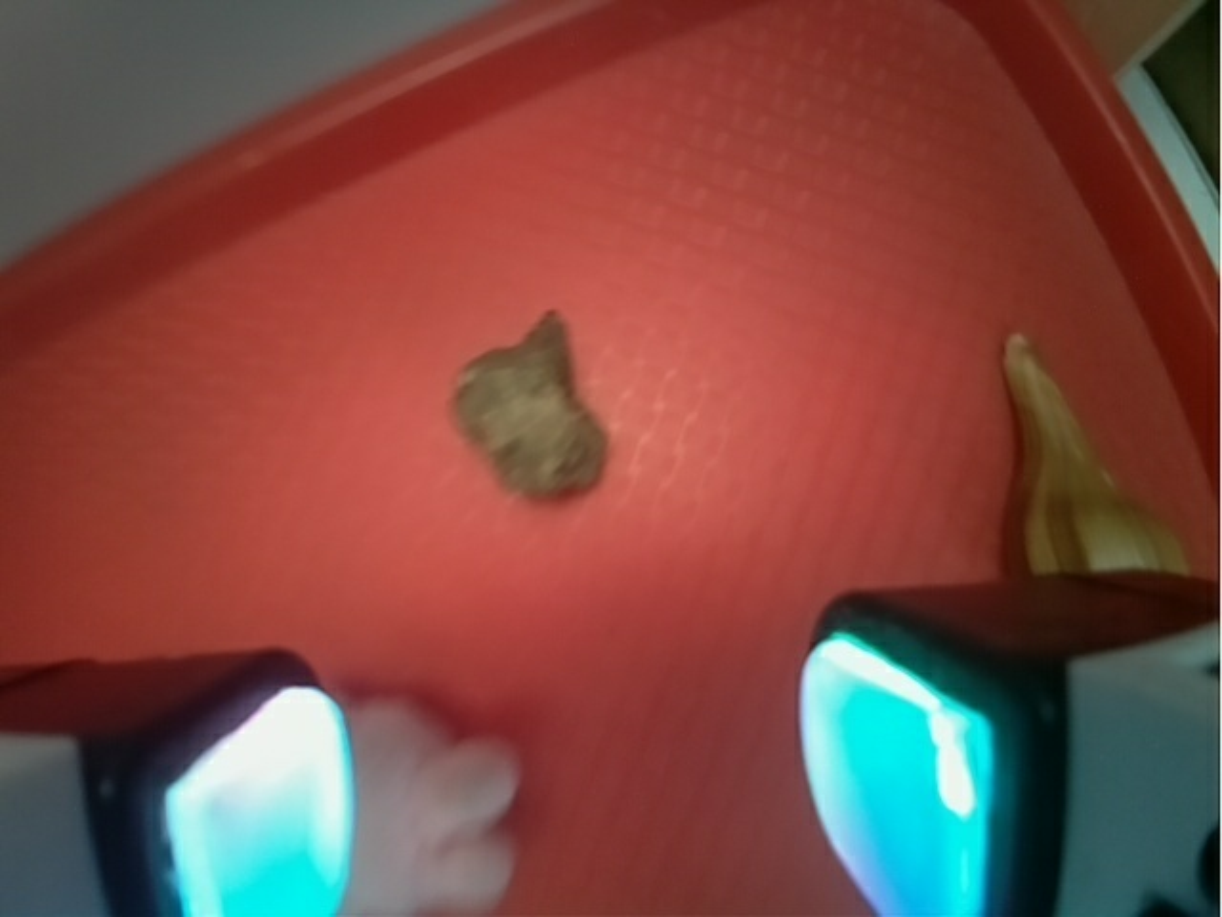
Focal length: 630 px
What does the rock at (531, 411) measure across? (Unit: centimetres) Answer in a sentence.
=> To fit around the rock at (531, 411), the fingers should spread 2.5 centimetres.
